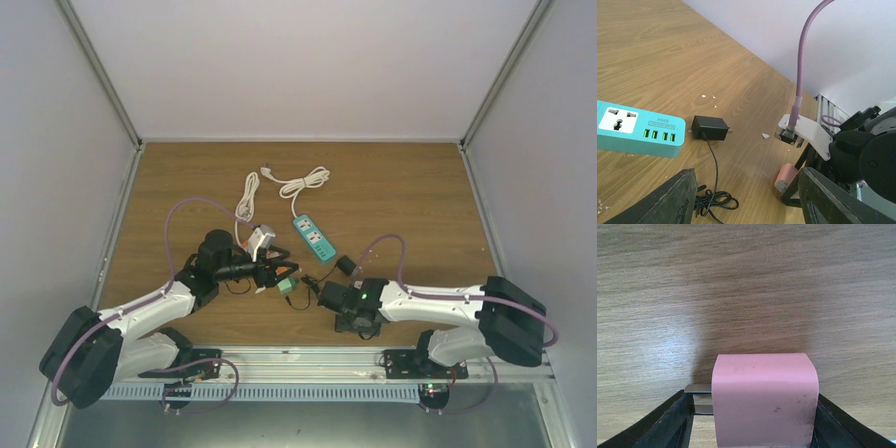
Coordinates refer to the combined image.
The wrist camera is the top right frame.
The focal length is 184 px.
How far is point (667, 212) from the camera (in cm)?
7.4
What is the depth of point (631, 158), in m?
0.225
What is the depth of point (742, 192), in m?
0.271
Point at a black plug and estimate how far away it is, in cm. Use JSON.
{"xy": [710, 128], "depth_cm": 27.7}
